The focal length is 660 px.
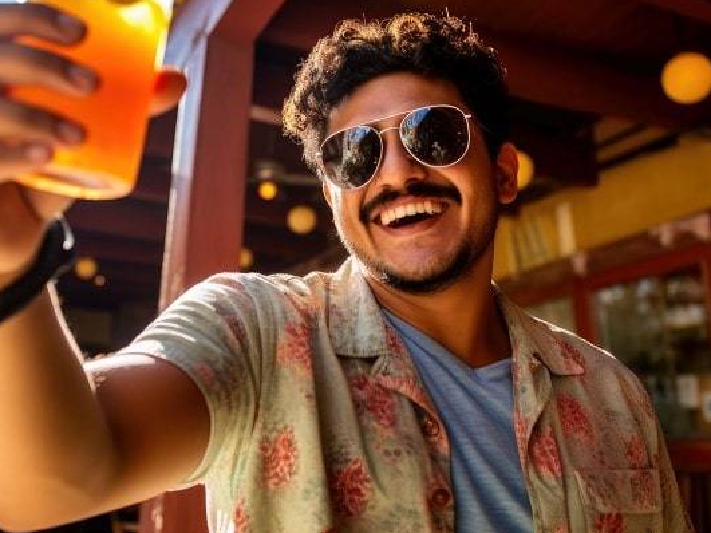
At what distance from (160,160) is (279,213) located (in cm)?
129

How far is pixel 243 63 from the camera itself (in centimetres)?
303

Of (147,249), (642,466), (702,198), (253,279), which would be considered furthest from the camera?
(147,249)

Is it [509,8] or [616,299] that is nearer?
[509,8]

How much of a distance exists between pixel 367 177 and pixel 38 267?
99cm

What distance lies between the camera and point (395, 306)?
152 centimetres

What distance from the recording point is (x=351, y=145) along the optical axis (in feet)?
5.24

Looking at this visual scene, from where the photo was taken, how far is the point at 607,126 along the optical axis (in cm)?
534

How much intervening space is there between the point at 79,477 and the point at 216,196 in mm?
2202

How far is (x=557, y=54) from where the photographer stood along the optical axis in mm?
4033

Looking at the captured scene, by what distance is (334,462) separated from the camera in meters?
1.13

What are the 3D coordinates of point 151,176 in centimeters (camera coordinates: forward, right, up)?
(582, -186, 82)

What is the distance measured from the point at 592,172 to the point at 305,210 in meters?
2.29

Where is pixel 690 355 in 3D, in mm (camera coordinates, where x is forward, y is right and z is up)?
(4853, 2274, -603)

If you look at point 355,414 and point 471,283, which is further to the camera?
point 471,283

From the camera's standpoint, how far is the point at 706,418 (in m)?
4.72

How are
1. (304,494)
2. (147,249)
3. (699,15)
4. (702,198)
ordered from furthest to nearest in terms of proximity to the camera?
(147,249) → (702,198) → (699,15) → (304,494)

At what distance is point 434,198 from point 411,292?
23cm

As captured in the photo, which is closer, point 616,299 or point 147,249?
point 616,299

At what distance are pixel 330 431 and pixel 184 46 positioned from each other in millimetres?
2686

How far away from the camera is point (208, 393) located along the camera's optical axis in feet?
3.29

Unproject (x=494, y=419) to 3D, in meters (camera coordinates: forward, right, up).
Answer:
(1.39, 0.28, -0.31)

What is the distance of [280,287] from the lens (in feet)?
4.35
